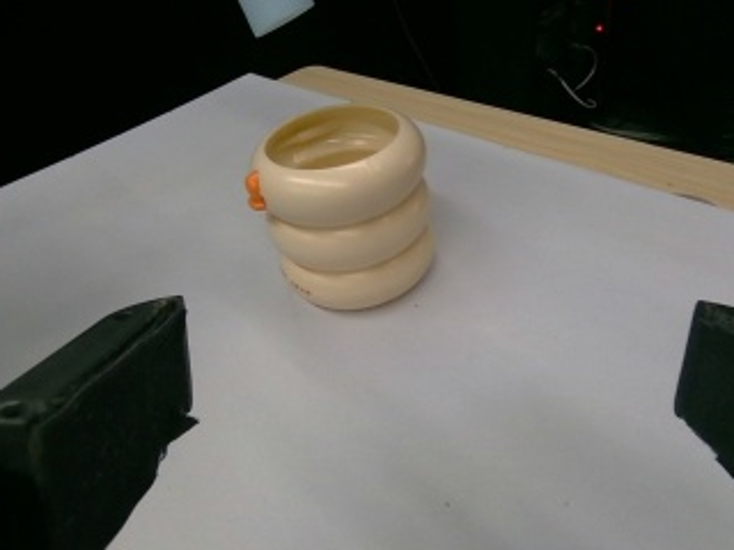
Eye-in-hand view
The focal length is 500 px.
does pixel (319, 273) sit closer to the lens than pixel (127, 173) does yes
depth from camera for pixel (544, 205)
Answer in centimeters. 36.5 cm
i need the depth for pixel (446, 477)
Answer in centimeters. 22.9 cm
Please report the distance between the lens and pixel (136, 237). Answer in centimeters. 42.3 cm
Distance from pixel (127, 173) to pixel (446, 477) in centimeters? 44.6 cm
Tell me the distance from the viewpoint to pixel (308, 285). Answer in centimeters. 30.5 cm
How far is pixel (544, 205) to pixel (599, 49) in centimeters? 144.2 cm
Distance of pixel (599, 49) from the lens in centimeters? 151.1 cm
